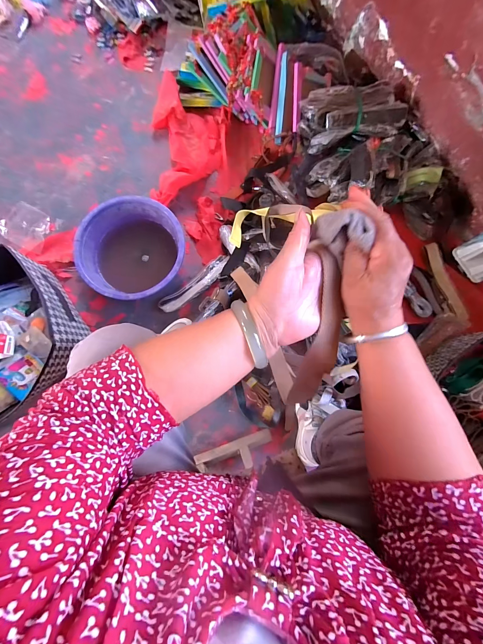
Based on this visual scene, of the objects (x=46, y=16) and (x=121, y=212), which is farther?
(x=46, y=16)

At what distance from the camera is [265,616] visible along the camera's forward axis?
6.42 inches

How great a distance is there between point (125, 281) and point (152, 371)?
0.613 m

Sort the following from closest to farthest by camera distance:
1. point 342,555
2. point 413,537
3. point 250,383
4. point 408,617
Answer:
point 408,617
point 342,555
point 413,537
point 250,383

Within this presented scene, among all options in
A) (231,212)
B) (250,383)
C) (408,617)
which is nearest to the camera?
(408,617)

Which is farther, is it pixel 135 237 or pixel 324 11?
pixel 324 11

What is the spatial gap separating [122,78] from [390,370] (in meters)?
1.284

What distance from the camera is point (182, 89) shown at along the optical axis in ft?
3.102

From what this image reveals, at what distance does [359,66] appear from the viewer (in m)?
0.994

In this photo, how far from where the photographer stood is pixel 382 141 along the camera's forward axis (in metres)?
0.816

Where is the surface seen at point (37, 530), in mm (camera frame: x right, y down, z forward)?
(-115, 118, 150)

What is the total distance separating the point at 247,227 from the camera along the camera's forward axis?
0.803 m

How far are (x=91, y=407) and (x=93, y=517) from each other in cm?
8.1

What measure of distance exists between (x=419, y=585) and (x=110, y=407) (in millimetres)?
290

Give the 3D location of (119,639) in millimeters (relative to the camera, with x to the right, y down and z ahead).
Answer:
(-61, 157, 133)

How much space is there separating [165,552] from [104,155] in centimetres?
106.7

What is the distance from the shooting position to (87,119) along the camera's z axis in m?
0.921

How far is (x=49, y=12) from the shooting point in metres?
0.971

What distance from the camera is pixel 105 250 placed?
2.491ft

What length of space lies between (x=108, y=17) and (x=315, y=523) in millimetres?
1572

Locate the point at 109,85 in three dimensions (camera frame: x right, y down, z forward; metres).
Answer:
(-0.473, -0.845, 0.943)

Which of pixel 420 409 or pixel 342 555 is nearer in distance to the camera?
pixel 342 555

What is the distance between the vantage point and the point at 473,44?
668 mm
